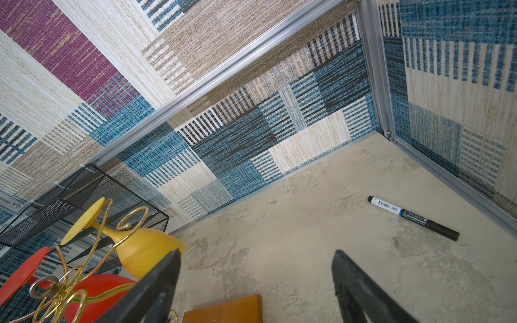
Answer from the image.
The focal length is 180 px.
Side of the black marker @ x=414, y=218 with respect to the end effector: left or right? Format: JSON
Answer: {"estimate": "right"}
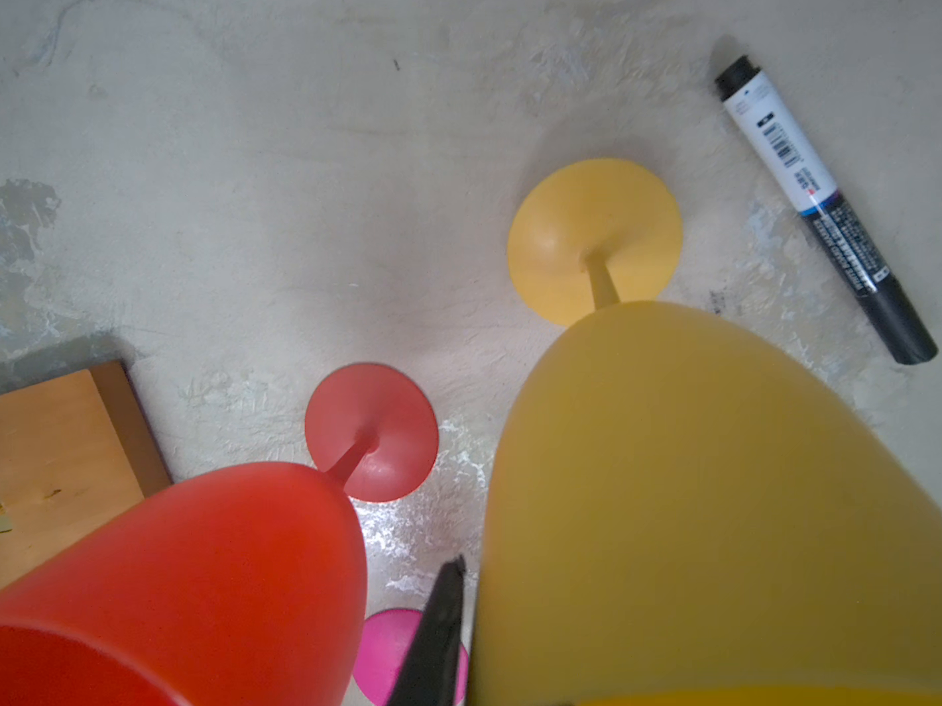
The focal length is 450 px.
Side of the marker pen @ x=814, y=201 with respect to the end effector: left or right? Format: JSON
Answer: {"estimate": "right"}
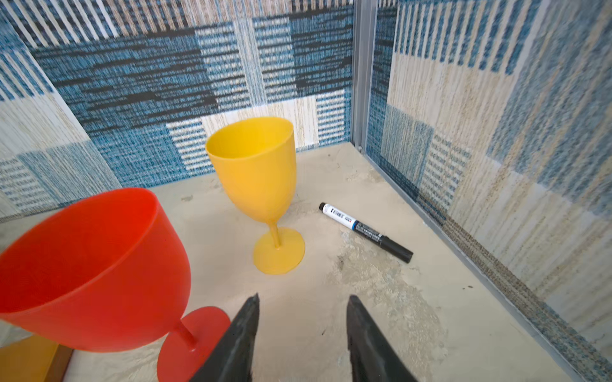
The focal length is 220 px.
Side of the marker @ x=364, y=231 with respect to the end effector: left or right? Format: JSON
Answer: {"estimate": "right"}
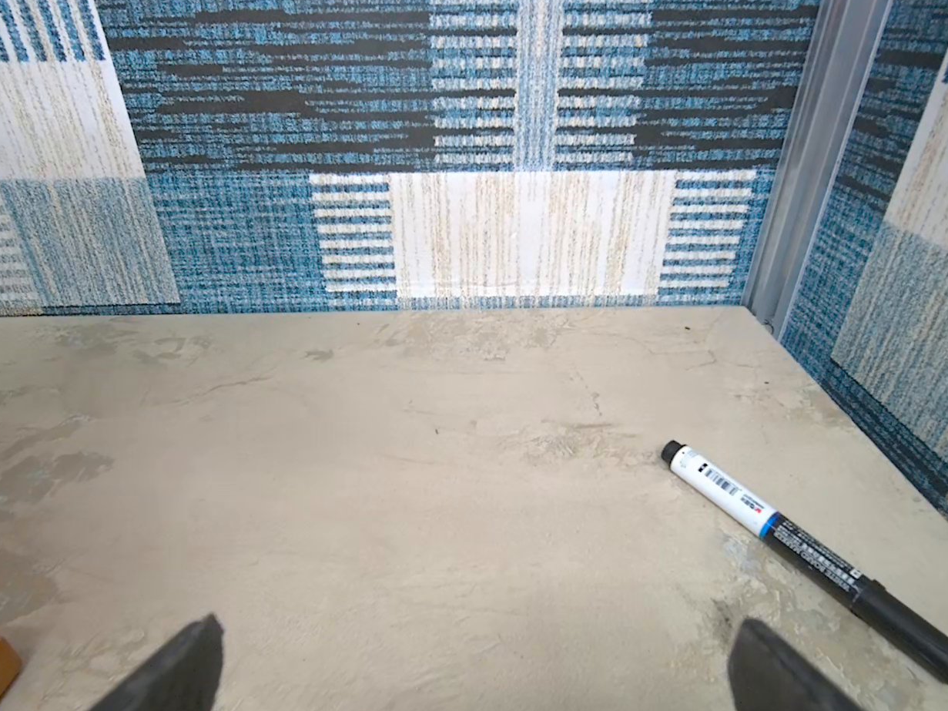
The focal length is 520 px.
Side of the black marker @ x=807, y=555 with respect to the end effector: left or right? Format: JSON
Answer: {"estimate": "right"}
